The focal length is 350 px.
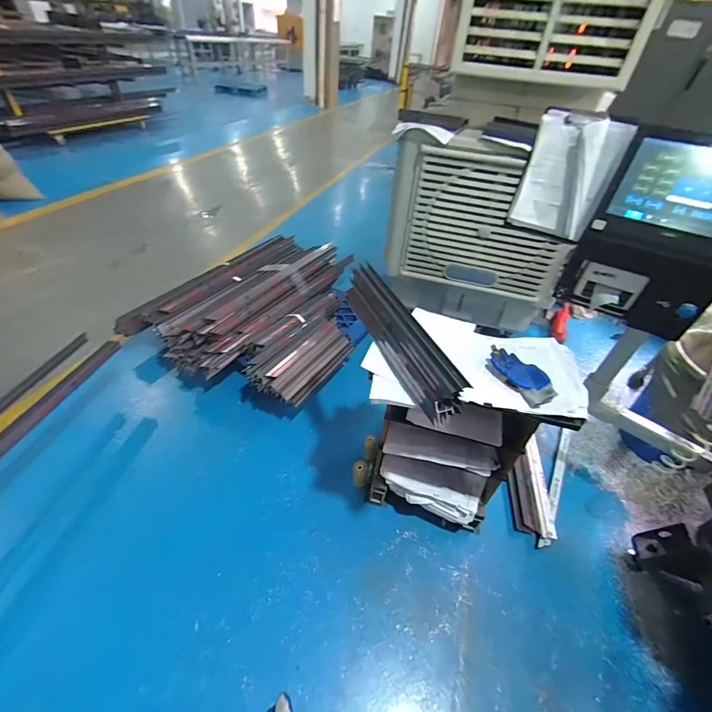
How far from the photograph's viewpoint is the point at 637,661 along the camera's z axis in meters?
1.202

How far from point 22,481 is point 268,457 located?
0.960 meters

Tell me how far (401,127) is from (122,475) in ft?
6.881

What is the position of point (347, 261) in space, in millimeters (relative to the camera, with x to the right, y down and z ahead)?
(-66, -700, 2622)

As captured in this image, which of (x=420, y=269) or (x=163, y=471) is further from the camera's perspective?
(x=420, y=269)

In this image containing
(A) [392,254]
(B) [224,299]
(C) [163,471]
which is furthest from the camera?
(A) [392,254]

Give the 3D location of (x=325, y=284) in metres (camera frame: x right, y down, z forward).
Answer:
(-0.221, -0.517, 2.566)

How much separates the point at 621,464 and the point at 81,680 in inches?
91.35

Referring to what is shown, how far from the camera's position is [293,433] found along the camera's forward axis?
1803mm

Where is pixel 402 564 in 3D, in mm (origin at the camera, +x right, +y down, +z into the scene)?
(178, 790, 1338)

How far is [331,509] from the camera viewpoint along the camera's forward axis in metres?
1.524

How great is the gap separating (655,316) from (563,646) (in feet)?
3.769

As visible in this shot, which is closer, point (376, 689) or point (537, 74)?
point (376, 689)

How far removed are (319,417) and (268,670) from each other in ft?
3.245

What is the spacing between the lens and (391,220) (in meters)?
2.066

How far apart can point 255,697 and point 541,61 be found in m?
2.452

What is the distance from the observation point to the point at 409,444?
125.3cm

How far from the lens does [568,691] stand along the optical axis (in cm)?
113.2

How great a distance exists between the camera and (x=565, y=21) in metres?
1.456

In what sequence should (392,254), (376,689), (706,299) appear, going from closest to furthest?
(706,299)
(376,689)
(392,254)

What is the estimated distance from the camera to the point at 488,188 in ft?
5.663

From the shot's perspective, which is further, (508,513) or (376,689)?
(508,513)

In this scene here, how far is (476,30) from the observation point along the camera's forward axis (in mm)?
1569
